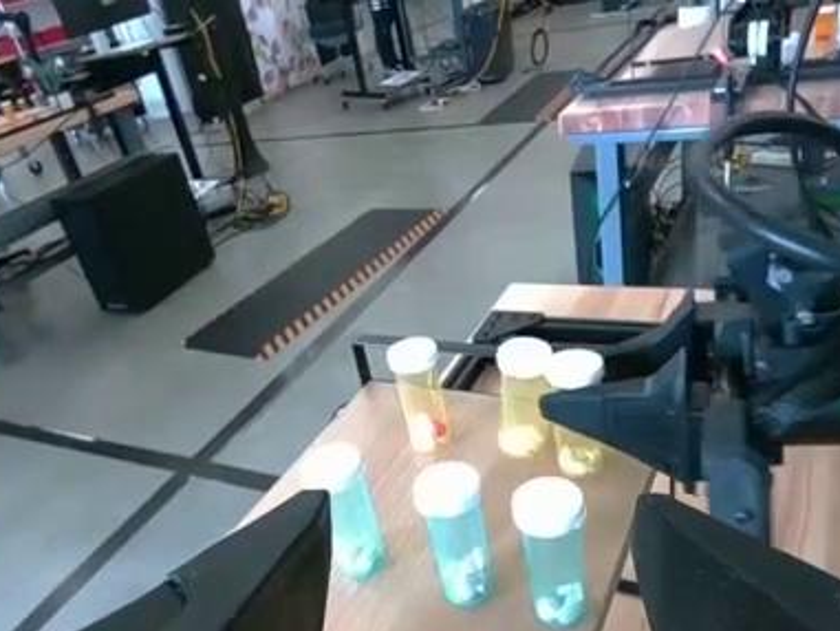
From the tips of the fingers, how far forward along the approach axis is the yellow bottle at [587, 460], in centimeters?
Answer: 23.5 cm along the approach axis.
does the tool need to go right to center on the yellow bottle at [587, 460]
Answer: Yes
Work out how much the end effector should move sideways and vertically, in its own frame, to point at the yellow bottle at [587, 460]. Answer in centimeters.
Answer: Move 6.8 cm to the right and 9.5 cm down.
